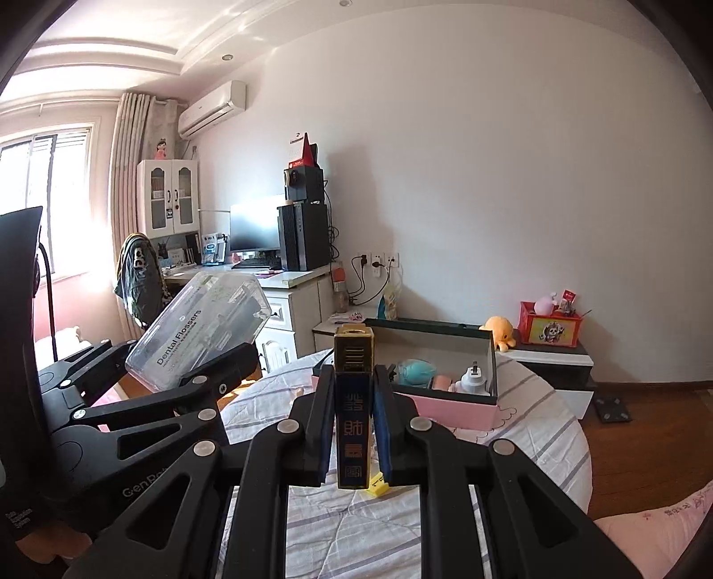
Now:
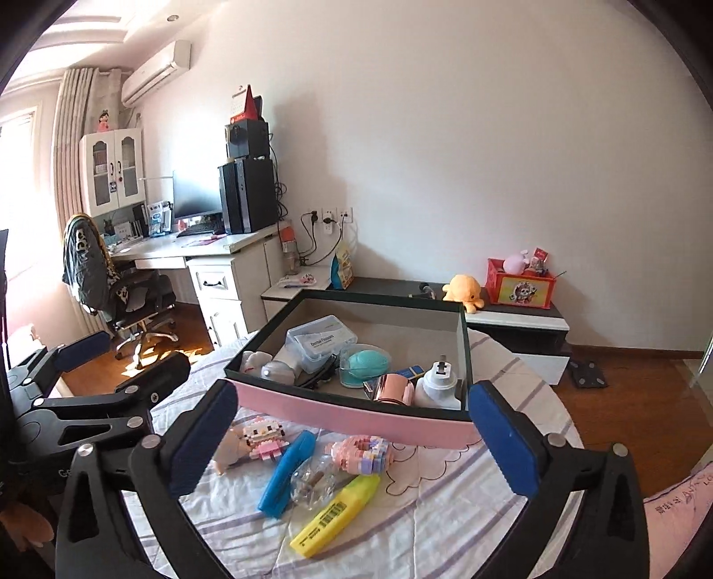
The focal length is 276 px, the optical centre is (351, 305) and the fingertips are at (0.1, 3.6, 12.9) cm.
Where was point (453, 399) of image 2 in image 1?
[484, 392]
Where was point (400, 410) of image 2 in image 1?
[445, 395]
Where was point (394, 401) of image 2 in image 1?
[440, 391]
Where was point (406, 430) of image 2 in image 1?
[448, 413]
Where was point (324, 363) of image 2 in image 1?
[386, 370]
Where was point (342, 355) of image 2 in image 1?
[398, 365]
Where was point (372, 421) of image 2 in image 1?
[423, 405]
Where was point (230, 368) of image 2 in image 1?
[321, 366]
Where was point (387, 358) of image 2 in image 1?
[434, 367]
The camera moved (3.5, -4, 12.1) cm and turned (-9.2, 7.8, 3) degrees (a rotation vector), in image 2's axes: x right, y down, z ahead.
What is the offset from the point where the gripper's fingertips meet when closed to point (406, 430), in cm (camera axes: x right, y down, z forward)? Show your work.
In image 1: (448, 413)
Lens distortion: large, but it has little effect on this depth
Without the rotation = (448, 413) rotated by (9.2, -7.8, -3) degrees = (408, 358)
Disparity in y = 358 - 430 = -72 px
Pixels from centre = 358 - 305 = 53 px
Depth = (focal length · move down - pixels from centre · move ahead) / disparity = (276 · (-4) - 53 · 12.1) / (-72) = (-1104 - 641.3) / (-72) = -1745.3 / (-72) = 24.2 cm
Right of the camera ≈ 5.3 cm
Down from the camera ≈ 12.1 cm
Offset = (right, down, depth) - fingertips = (5.3, 12.1, 24.2) - (0.1, 3.6, 12.9) = (5.2, 8.5, 11.3) cm
Between the fingers? no
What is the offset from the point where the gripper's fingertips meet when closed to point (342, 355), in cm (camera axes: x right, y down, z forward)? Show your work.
In image 1: (398, 365)
Lens distortion: small
Without the rotation = (398, 365) rotated by (9.2, -7.8, -3) degrees = (361, 318)
Disparity in y = 318 - 355 = -37 px
Pixels from centre = 318 - 305 = 13 px
Depth = (focal length · move down - pixels from centre · move ahead) / disparity = (276 · (-4) - 13 · 12.1) / (-37) = (-1104 - 157.3) / (-37) = -1261.3 / (-37) = 34.1 cm
Right of the camera ≈ -1.2 cm
Down from the camera ≈ 6.3 cm
Offset = (right, down, depth) - fingertips = (-1.2, 6.3, 34.1) - (0.1, 3.6, 12.9) = (-1.3, 2.7, 21.2) cm
Between the fingers? no
